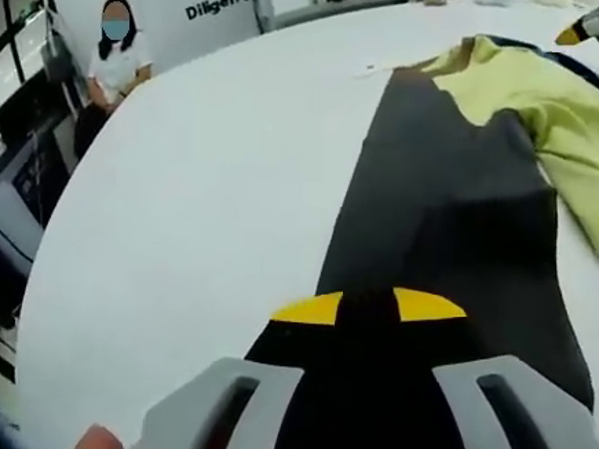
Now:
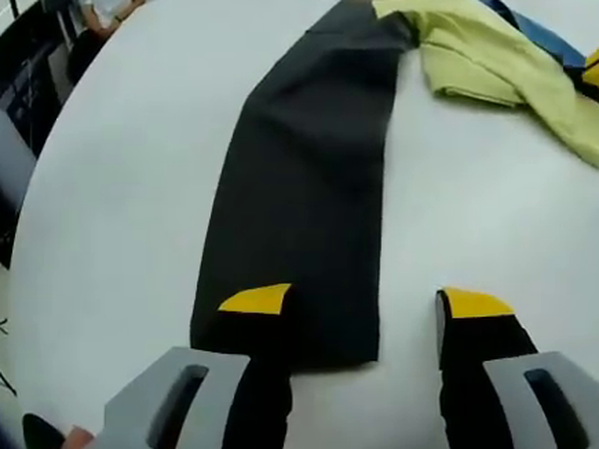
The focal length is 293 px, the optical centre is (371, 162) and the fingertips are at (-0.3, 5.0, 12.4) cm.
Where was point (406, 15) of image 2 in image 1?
[522, 114]
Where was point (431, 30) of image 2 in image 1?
[550, 132]
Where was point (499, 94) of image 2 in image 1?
out of view
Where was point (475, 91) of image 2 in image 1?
out of view
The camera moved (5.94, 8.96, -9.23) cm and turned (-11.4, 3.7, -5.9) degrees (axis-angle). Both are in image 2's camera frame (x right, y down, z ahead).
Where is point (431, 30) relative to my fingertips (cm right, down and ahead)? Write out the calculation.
Match in image 1: (550, 132)
Lens distortion: too large to triangulate
Estimated depth: about 27.7 cm
Right of the camera: about 6.2 cm
Down from the camera: about -13.6 cm
From the fingertips = (right, down, depth) - fingertips = (6.2, -13.6, 27.7) - (-0.3, 5.0, 12.4) = (6.5, -18.6, 15.3) cm
Would the fingertips close on that exact spot? no
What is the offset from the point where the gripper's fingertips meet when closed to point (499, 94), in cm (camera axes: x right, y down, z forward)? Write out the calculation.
Match in image 1: out of view, so can't triangulate
Estimated depth: about 21.0 cm
Right of the camera: about 10.0 cm
Down from the camera: about -5.3 cm
From the fingertips = (right, down, depth) - fingertips = (10.0, -5.3, 21.0) - (-0.3, 5.0, 12.4) = (10.3, -10.3, 8.6) cm
Would the fingertips close on that exact spot? no
